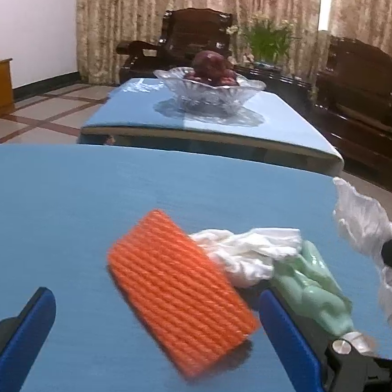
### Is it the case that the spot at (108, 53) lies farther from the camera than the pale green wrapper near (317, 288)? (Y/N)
Y

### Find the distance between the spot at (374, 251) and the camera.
0.165 m

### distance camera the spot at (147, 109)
0.637 m

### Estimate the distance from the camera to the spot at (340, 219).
0.187 m

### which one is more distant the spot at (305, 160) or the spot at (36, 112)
the spot at (36, 112)

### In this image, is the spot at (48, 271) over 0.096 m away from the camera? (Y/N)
Y

